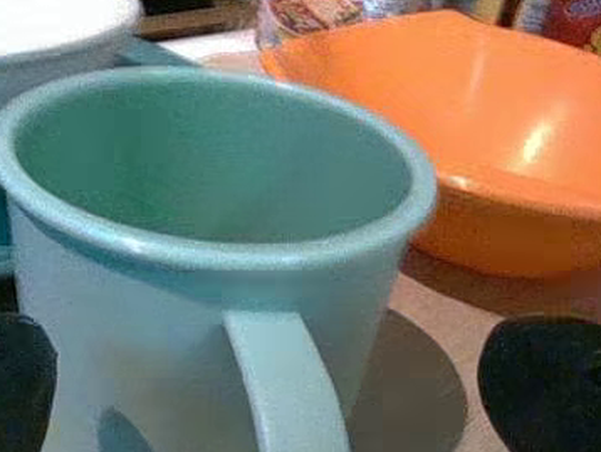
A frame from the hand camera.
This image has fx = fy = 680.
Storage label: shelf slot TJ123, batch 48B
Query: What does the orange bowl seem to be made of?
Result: The orange bowl seems to be made of smooth, shiny plastic.
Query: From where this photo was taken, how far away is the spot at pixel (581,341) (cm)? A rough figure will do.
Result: 9
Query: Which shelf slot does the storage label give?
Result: Shelf slot TJ123
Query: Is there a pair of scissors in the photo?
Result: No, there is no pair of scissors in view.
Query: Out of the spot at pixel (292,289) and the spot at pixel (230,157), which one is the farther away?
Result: spot at pixel (230,157)
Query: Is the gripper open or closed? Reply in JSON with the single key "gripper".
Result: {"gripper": "open"}
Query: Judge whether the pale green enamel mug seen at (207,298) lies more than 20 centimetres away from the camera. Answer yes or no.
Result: No
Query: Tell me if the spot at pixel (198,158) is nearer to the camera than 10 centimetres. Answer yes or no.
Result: No
